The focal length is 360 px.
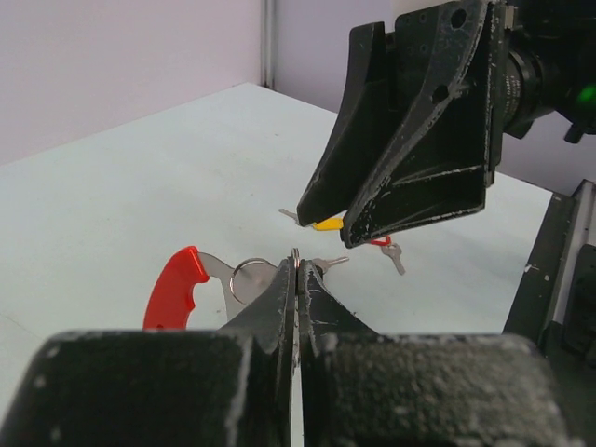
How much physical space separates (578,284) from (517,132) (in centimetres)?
30.2

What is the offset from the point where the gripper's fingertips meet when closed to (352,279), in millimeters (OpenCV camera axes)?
(62, 45, 277)

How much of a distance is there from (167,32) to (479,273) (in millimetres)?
672

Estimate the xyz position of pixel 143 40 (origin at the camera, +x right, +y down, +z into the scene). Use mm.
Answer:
(-282, -333, 646)

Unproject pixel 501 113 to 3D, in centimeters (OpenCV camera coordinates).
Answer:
(10.3, -5.8, 18.6)

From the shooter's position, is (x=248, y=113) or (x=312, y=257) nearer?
(x=312, y=257)

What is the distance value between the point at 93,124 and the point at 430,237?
59.7 cm

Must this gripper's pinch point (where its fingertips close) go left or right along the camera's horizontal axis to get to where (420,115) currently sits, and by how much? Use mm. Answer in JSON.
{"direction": "right", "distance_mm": 57}

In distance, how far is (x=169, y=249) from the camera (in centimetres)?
44.3

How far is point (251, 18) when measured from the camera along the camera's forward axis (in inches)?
32.40

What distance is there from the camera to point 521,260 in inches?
18.63

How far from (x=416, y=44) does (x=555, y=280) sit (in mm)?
407

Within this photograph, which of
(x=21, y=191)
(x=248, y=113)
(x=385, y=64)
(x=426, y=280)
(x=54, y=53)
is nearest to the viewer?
(x=385, y=64)

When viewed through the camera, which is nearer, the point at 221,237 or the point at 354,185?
the point at 354,185

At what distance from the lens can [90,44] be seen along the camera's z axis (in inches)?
22.86

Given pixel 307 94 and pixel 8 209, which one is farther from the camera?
pixel 307 94

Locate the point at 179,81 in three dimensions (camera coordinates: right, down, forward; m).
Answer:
(-0.250, -0.296, 0.740)

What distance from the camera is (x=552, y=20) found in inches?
7.93

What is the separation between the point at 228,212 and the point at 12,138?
0.362m

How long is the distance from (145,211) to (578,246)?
1.957 feet

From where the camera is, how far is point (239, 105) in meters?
0.785

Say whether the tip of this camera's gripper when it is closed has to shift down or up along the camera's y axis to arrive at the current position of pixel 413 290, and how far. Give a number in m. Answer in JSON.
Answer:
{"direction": "down", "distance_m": 0.056}

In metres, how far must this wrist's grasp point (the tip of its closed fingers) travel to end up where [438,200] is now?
0.092

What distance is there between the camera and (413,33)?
0.640ft

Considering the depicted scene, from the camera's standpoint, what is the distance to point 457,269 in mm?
451

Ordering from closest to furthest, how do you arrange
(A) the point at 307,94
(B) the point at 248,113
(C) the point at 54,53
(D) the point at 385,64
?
(D) the point at 385,64
(C) the point at 54,53
(B) the point at 248,113
(A) the point at 307,94

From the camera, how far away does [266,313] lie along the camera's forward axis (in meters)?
0.090
